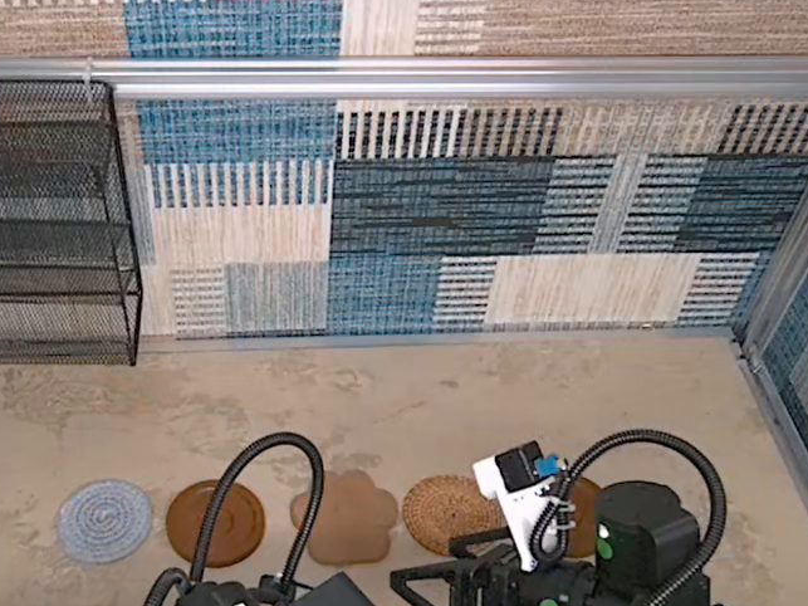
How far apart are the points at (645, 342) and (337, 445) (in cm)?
45.2
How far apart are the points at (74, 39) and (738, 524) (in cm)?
86.7
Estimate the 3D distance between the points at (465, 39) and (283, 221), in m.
0.291
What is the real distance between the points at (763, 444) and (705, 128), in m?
0.370
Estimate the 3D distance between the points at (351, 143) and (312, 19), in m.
0.154
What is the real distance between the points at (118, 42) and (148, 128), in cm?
10.6
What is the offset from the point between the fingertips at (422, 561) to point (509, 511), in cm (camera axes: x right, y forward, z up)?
5.3, -7.9, 4.9
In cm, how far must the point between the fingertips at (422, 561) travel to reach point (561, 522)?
13.2
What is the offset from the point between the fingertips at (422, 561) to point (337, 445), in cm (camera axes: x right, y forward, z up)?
-4.8, 31.7, 9.5
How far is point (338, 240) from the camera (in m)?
1.155
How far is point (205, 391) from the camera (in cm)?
118.8
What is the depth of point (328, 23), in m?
0.939
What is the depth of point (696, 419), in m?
1.147
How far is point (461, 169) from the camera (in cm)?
108.3
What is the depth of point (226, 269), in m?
1.183
